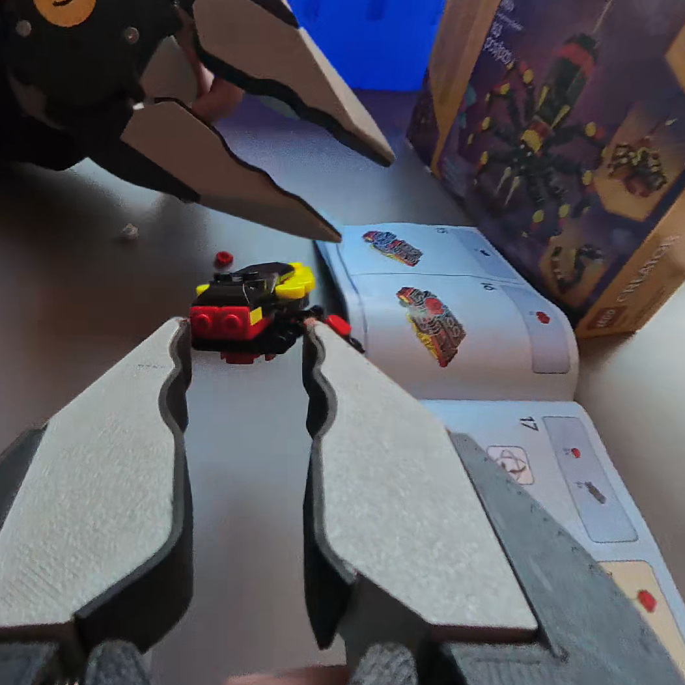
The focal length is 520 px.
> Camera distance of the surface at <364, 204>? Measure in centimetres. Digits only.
34.0
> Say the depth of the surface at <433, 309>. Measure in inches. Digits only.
9.8
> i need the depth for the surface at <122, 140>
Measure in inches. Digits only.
8.2
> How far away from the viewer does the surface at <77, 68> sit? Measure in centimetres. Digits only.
19.9
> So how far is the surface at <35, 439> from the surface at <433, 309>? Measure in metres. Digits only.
0.193
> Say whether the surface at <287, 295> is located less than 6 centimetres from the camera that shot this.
no
